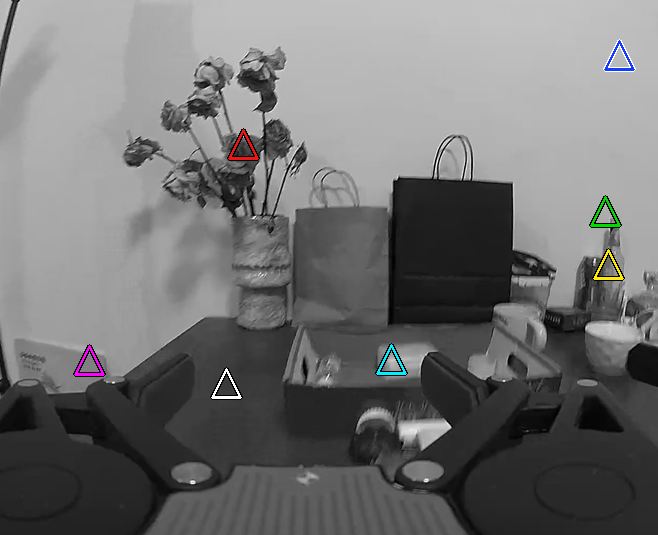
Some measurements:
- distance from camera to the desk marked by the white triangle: 55 cm
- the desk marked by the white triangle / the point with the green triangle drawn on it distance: 97 cm
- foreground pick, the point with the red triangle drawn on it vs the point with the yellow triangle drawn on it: The point with the red triangle drawn on it
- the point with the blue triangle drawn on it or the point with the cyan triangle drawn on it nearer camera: The point with the cyan triangle drawn on it
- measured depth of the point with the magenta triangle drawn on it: 99 cm
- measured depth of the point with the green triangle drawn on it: 84 cm
